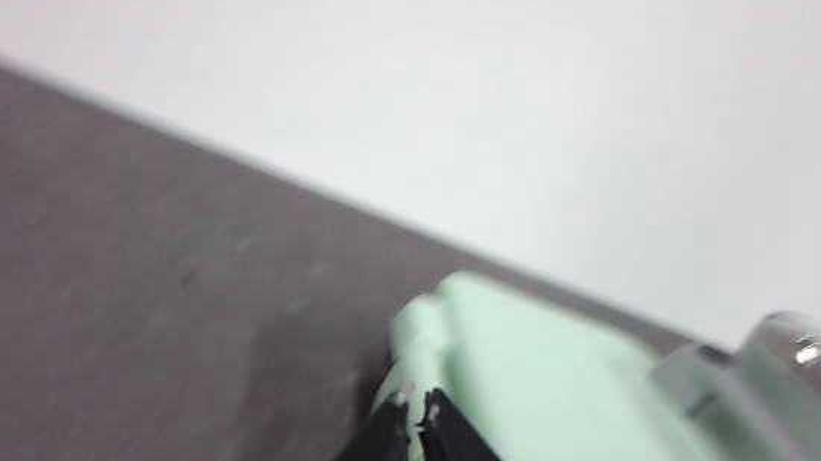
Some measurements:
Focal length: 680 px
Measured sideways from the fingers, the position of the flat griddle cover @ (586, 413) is 0.08m right.
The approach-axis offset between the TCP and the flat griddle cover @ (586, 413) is 0.19m.
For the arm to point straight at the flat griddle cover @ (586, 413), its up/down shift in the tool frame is 0.13m down.
